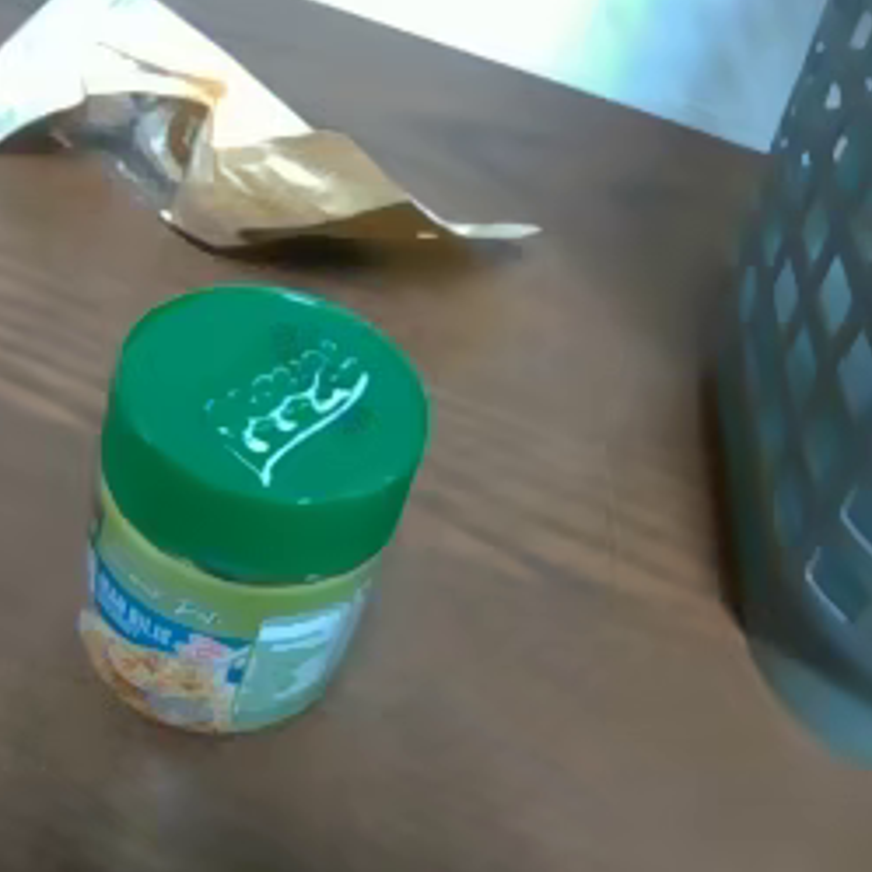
- Moving the green-lidded jar at x=267, y=404 toward the pale wrapper at x=106, y=71: is that a move to the left or to the right in this view?
A) right B) left
- B) left
- Compared with 9 centimeters, is the green-lidded jar at x=267, y=404 wider?
A) Yes B) No
- B) No
- With the pale wrapper at x=106, y=71 as the destination, does the green-lidded jar at x=267, y=404 travel closer to the camera or farther from the camera?
A) closer B) farther
- B) farther
- If the pale wrapper at x=106, y=71 is your reference, is the green-lidded jar at x=267, y=404 up or down in this image?
A) down B) up
- A) down
